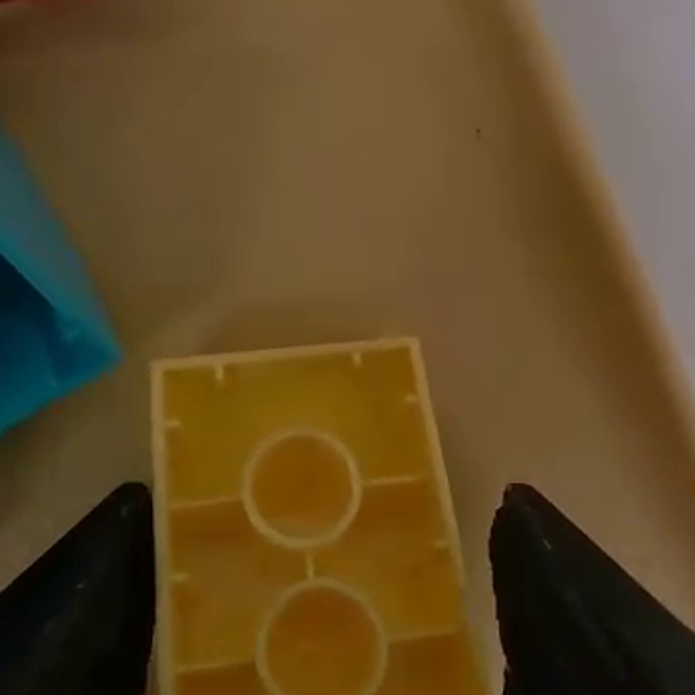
Measured at the fingertips, my distance to the tan tray at (x=309, y=139) is 4.9 cm.
